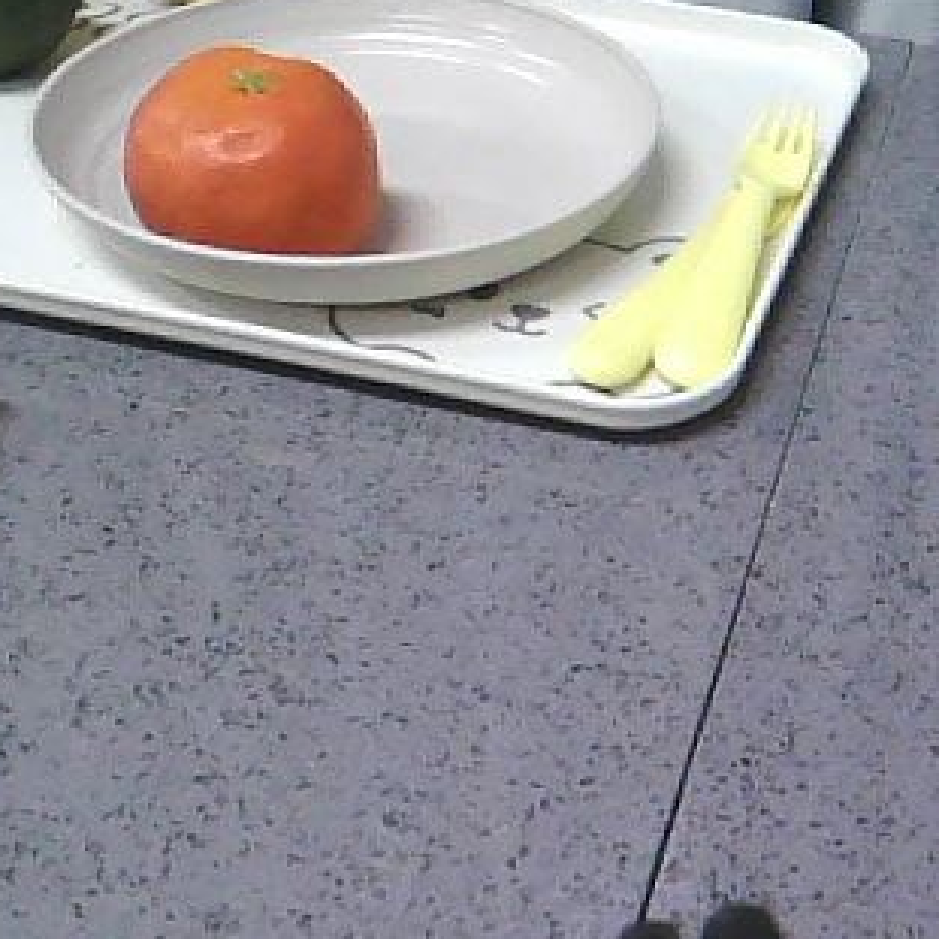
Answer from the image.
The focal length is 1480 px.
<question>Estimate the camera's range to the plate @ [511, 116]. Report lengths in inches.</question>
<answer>21.4 in</answer>
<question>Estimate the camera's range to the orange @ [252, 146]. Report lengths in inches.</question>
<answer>16.2 in</answer>
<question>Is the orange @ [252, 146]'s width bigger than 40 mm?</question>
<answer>yep</answer>
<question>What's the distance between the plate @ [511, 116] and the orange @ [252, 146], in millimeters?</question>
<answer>152 mm</answer>
